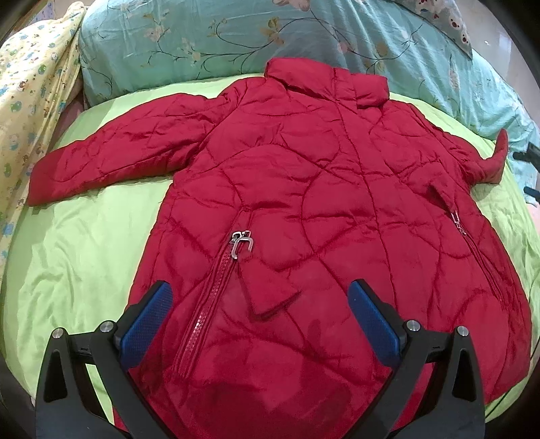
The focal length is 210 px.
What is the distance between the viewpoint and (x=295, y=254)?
0.180m

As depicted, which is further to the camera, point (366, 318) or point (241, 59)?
point (241, 59)

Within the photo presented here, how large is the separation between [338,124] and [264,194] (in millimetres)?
190

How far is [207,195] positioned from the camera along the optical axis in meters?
0.216

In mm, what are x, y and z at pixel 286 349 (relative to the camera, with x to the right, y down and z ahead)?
(20, 97, 138)

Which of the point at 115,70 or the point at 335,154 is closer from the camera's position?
the point at 335,154

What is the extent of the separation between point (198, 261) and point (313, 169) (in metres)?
0.158

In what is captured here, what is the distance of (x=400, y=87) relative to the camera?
1.224ft

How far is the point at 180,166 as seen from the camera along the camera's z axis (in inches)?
10.23

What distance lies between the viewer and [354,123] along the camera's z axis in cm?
29.5

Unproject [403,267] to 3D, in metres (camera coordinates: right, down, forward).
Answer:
(0.145, 0.046, 0.173)

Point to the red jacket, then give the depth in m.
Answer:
[304,189], 0.217 m

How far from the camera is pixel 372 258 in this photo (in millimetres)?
180

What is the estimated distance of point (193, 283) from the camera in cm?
16.7

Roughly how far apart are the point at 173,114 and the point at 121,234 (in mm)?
184

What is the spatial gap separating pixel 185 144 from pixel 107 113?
340mm

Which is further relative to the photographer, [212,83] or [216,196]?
[212,83]

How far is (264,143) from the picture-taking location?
0.819 feet

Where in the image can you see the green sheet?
(84, 253)
